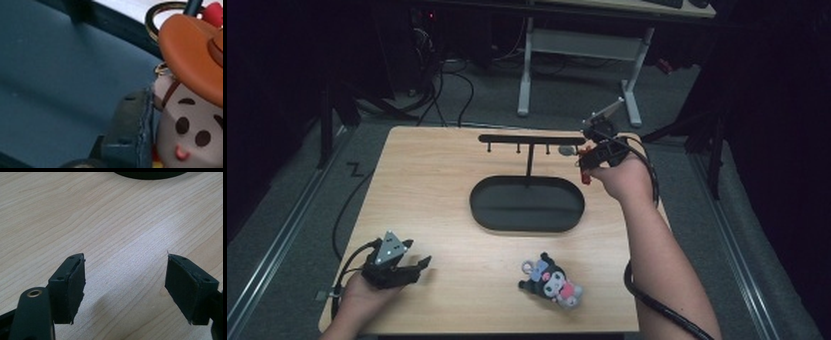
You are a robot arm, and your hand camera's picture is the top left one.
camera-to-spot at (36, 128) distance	29.9 centimetres
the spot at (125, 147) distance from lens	7.4 centimetres
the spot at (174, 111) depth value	9.0 centimetres
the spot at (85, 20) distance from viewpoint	31.4 centimetres
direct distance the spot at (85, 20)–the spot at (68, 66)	4.4 centimetres
